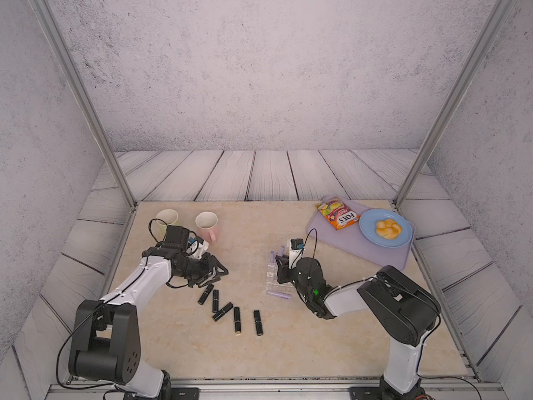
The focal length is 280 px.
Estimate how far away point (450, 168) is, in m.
0.959
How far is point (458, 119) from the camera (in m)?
0.916
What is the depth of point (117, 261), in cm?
105.9
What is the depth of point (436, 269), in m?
1.046
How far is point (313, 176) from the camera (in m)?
1.163
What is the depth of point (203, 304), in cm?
93.1
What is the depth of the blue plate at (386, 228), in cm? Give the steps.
Actual span ≈ 20.3 cm
Edges: (359, 223), (412, 232)
Span in pixels = √((412 − 359)² + (232 − 223)²) = 54 px
Distance from the camera = focal length × actual span ÷ span in pixels = 280 × 20.3 ÷ 54 = 105.3 cm
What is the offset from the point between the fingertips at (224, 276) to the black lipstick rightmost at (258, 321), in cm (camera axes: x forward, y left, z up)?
1.8, -10.5, -14.3
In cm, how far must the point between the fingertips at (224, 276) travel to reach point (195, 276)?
11.6
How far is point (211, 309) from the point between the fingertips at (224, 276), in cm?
13.6
